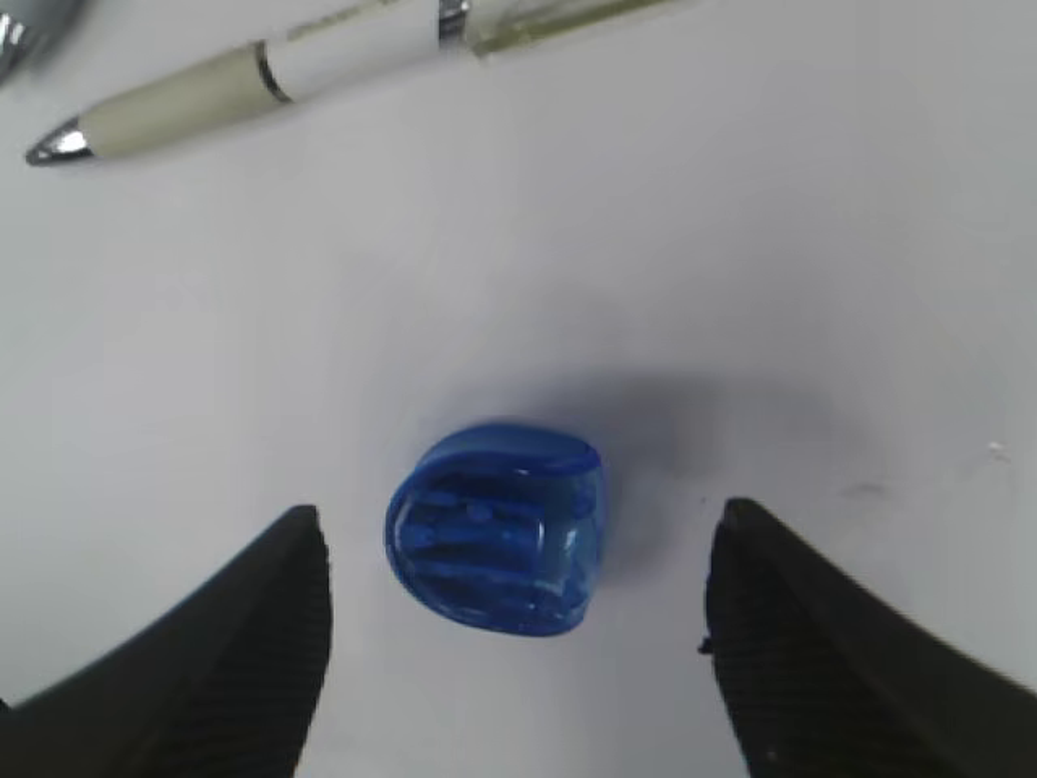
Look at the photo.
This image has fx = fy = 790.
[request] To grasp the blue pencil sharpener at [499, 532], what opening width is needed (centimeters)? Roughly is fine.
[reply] About 4 centimeters
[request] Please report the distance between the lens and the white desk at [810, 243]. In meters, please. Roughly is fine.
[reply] About 0.14 meters
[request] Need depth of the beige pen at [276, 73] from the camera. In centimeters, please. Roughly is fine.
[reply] About 15 centimeters
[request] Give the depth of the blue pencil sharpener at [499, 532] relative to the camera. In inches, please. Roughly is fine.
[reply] About 6 inches
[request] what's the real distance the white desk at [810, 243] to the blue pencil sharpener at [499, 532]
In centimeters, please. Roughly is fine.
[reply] About 8 centimeters
